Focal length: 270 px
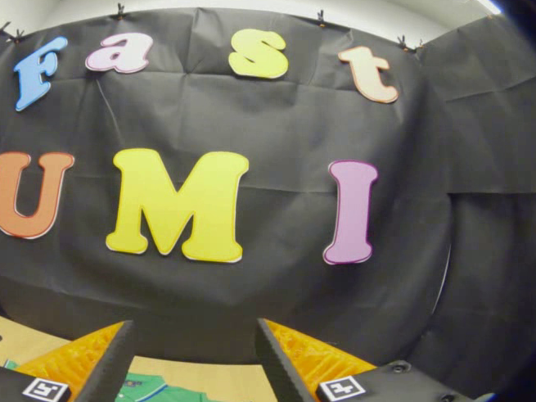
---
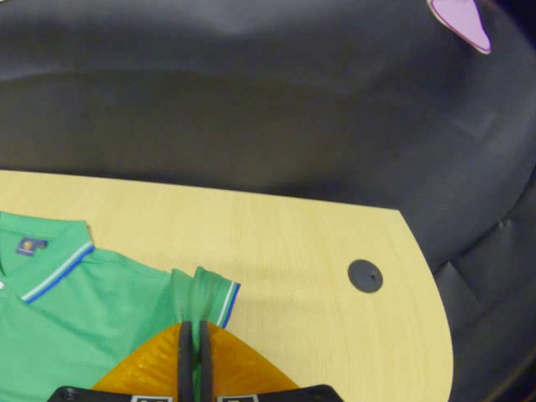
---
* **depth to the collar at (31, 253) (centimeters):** 19.3
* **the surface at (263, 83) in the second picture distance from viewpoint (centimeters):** 26.5
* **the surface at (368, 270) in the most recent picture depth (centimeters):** 31.7
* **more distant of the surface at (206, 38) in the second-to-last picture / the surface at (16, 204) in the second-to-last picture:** surface at (206, 38) in the second-to-last picture
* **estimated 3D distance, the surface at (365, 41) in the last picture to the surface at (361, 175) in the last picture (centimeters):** 21.9
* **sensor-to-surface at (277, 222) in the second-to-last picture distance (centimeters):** 64.8
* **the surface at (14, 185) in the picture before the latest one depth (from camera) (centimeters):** 48.0
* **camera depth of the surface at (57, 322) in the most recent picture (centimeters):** 15.6
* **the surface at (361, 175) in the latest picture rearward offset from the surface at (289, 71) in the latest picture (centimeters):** 12.9
